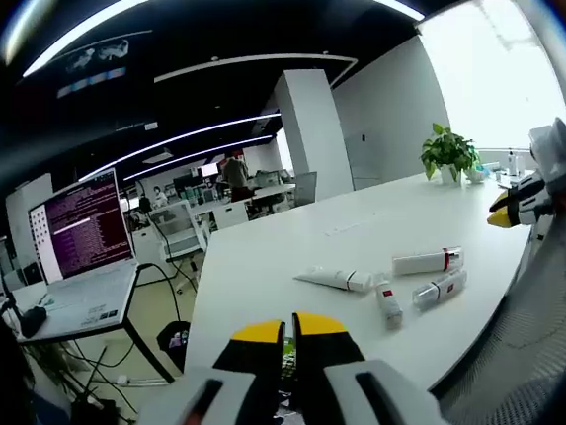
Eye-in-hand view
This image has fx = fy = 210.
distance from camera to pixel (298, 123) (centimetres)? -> around 296.2 cm
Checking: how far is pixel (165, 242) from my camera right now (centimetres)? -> around 182.3 cm
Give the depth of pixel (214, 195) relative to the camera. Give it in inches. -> around 132.9 in
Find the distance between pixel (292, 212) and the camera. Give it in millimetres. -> around 1208 mm
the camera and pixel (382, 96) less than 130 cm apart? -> nope
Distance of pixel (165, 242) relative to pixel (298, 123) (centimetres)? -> around 244.6 cm
